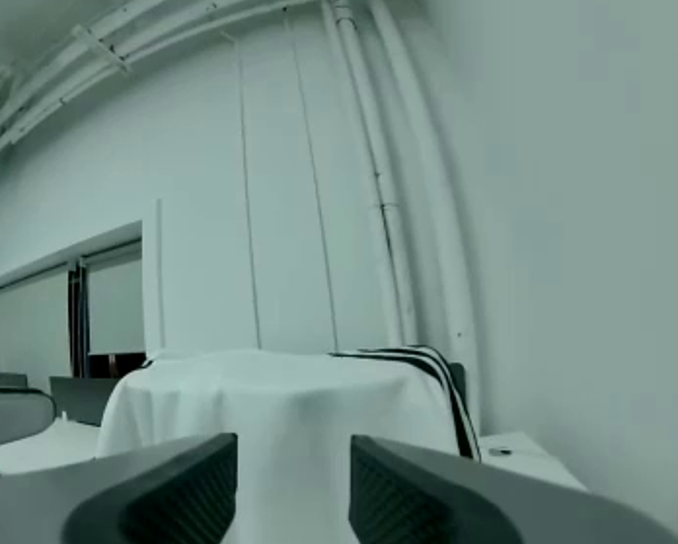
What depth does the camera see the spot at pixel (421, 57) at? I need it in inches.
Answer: About 48.2 in.
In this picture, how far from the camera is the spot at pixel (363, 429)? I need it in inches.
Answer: About 6.6 in.
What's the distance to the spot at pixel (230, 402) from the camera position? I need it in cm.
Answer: About 16.6 cm.
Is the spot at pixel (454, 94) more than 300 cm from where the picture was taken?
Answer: No.
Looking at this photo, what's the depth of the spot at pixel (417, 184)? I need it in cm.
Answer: About 113.5 cm.
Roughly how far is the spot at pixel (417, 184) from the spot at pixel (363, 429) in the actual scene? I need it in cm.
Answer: About 110.3 cm.
